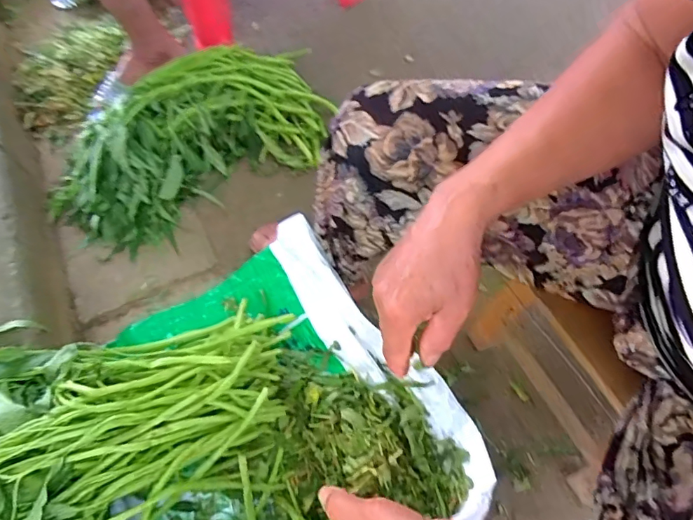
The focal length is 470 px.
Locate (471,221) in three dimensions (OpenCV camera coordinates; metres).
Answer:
(0.083, -0.026, 0.320)

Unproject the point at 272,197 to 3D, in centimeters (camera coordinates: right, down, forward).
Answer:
(-13.9, -11.6, 88.1)

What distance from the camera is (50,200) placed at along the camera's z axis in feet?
2.861

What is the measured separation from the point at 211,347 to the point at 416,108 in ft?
1.410

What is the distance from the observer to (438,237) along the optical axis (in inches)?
12.67

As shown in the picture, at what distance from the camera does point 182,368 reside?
24.17 inches

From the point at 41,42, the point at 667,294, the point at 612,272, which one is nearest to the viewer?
the point at 667,294

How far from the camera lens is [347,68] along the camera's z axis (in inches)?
39.58

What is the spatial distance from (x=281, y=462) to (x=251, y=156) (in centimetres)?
55.1

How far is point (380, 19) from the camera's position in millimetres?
1078

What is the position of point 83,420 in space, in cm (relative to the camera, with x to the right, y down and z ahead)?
(-30.5, 18.6, 53.1)

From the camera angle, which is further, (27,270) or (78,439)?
(27,270)

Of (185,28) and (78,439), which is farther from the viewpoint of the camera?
(185,28)

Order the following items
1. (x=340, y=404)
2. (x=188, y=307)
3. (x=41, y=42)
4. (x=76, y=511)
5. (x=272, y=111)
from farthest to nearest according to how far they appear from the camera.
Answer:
(x=41, y=42) > (x=272, y=111) > (x=188, y=307) > (x=340, y=404) > (x=76, y=511)

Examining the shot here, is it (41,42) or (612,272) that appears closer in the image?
(612,272)

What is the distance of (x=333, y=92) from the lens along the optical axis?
0.988 metres

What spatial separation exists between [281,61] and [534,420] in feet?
2.561

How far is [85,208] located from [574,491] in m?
0.891

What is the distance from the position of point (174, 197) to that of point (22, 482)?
514 mm

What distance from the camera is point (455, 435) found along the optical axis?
681mm

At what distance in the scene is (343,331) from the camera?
27.93 inches

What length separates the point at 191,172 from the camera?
2.905 ft

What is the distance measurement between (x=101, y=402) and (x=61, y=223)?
44.7 cm
